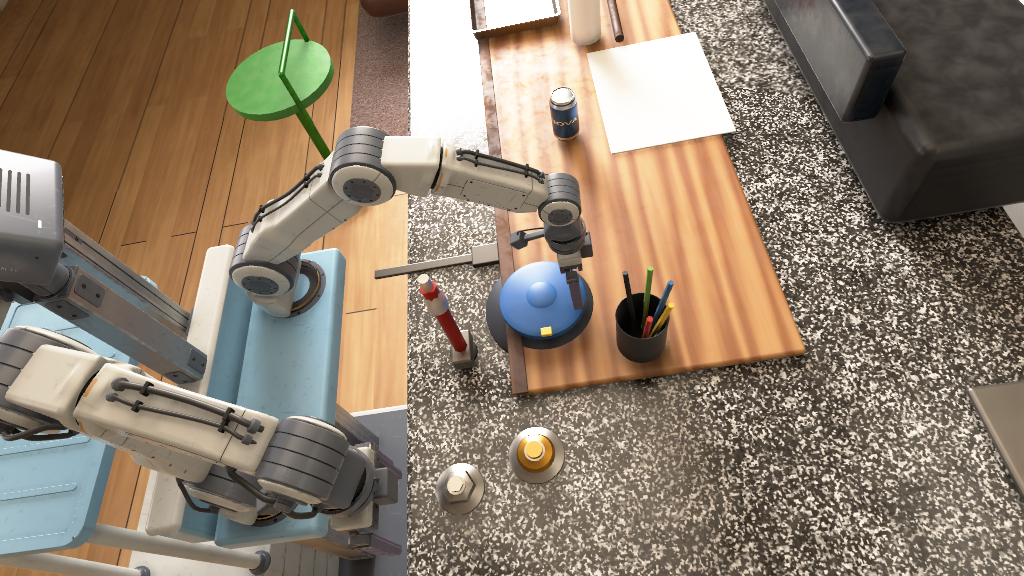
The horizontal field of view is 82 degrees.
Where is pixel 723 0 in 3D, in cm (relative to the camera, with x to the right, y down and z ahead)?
(56.8, -77.2, 158.2)

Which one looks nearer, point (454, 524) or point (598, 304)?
point (454, 524)

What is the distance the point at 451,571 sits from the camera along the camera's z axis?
3.167 ft

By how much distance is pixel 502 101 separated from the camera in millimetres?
1495

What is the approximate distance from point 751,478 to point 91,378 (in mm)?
913

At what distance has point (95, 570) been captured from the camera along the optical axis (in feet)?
4.07

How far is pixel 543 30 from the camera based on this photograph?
1613 millimetres

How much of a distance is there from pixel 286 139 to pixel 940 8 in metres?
2.77

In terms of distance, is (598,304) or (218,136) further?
(218,136)

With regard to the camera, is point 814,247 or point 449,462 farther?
point 814,247

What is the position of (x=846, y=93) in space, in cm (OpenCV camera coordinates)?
(60.0, -34.9, 105.8)

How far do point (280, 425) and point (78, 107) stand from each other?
398.5cm

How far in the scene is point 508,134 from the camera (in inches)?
56.37

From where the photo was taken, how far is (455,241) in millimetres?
1312

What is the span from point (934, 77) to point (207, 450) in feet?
4.15

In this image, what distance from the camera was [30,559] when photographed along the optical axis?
1.09 metres

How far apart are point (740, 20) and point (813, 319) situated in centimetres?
87.5

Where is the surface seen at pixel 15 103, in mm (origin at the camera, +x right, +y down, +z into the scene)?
(-3061, -1138, 3635)

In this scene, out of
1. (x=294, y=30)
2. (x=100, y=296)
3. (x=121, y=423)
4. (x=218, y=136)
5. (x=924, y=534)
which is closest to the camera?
(x=121, y=423)

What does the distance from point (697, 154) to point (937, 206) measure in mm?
458

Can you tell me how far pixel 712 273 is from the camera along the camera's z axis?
114.8 centimetres

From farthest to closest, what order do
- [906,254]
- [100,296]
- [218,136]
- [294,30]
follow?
[294,30], [218,136], [906,254], [100,296]

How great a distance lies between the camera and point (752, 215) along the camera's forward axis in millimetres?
1204
